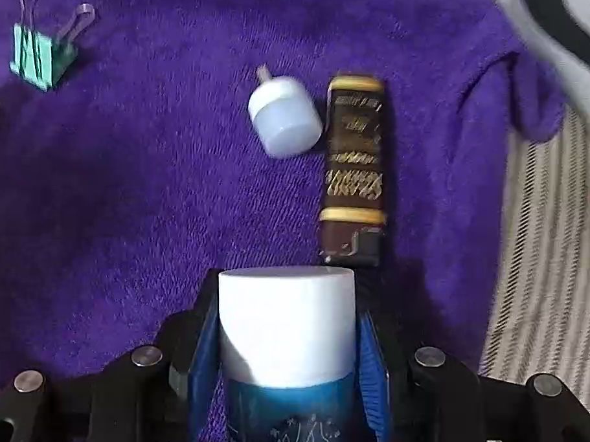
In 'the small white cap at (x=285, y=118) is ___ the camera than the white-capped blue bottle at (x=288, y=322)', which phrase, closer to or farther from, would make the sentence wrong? closer to
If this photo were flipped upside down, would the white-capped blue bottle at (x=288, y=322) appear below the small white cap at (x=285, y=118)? no
